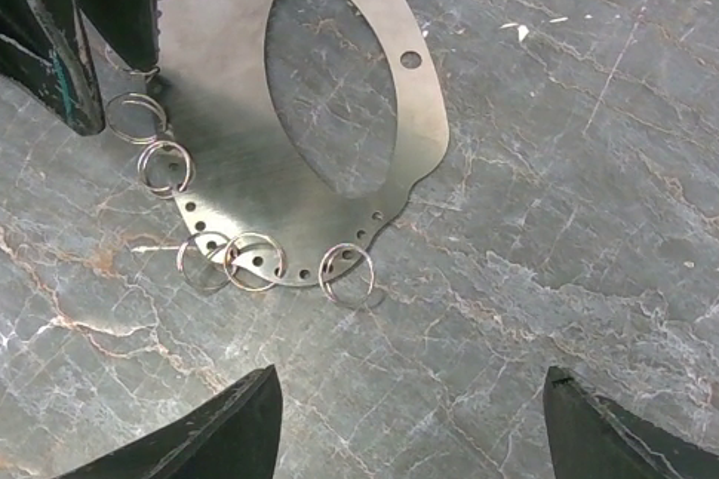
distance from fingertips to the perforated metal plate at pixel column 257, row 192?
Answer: 5.5 in.
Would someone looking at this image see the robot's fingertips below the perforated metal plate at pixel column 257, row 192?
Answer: Yes.
